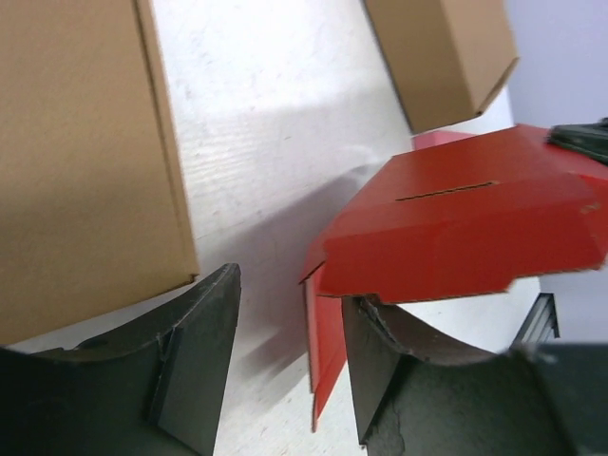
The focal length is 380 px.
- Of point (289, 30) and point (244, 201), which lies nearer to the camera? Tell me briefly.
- Point (244, 201), it seems.
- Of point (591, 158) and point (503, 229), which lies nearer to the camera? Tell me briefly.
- Point (503, 229), it seems.
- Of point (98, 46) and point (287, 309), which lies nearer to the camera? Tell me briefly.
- Point (98, 46), it seems.
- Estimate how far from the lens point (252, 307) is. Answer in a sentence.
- It's 22.4 cm away.
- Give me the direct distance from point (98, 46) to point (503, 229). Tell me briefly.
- 13.2 cm or so.
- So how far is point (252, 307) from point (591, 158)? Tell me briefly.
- About 18.7 cm, straight-line.
